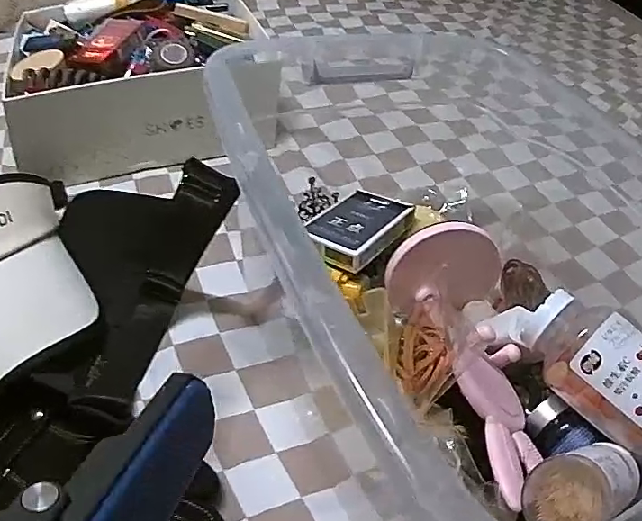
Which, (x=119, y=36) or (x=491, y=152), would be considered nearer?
(x=491, y=152)

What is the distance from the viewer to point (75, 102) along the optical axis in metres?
0.493

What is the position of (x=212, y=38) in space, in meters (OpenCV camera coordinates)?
(-0.135, -0.251, 0.599)

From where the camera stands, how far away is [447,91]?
453mm

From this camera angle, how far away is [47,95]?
476mm

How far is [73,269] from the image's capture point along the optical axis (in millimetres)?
411

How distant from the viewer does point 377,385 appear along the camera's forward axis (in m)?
0.181

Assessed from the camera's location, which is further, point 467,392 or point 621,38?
point 621,38

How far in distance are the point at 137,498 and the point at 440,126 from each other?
1.456 ft

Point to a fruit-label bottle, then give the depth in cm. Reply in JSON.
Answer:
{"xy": [624, 369], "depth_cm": 28.3}

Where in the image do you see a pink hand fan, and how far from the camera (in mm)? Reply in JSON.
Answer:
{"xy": [438, 259], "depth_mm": 419}

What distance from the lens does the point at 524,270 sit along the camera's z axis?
16.56 inches

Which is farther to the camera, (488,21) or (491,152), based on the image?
(488,21)

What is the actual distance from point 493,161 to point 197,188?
258mm

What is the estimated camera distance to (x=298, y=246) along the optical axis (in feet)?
0.748

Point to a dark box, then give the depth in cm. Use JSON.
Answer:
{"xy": [358, 220], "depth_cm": 43.7}

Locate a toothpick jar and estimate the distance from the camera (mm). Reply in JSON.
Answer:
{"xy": [580, 489], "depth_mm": 240}

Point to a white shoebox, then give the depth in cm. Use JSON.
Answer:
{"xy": [119, 130], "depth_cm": 53.7}

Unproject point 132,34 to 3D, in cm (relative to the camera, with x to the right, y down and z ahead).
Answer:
(-22.0, -24.2, 55.9)

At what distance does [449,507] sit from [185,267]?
24.0 centimetres

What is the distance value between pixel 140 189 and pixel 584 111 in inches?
17.15

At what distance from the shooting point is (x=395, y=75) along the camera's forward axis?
1.408ft

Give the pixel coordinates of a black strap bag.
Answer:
(146, 269)
